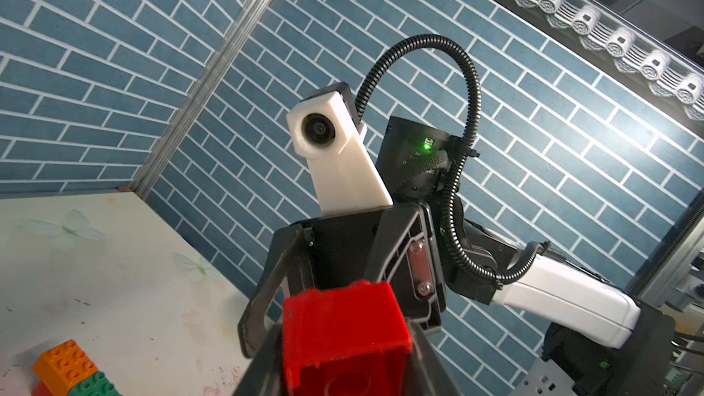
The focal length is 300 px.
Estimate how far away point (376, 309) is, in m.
0.08
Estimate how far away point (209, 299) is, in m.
0.60
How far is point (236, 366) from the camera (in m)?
0.51
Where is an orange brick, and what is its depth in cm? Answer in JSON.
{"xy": [62, 367], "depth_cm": 31.7}
